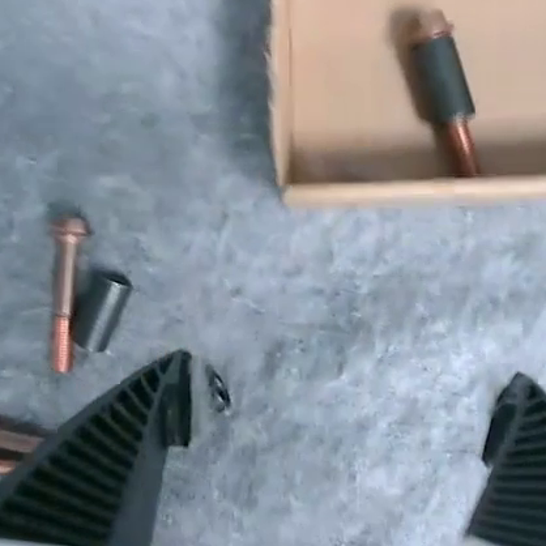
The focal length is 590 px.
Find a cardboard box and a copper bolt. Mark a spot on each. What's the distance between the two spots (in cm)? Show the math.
Cardboard box: at (353, 144), depth ≈ 25.8 cm
Copper bolt: at (69, 231), depth ≈ 26.5 cm
Difference in the image plane ≈ 13.2 cm
Depth difference = 26.5 - 25.8 = 0.7 cm
Total distance = √(difference in the image plane² + depth difference²) = √(13.2² + 0.7²) = 13.2 cm
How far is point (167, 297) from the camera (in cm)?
27.1
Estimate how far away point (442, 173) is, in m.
0.251
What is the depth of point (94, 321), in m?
0.262
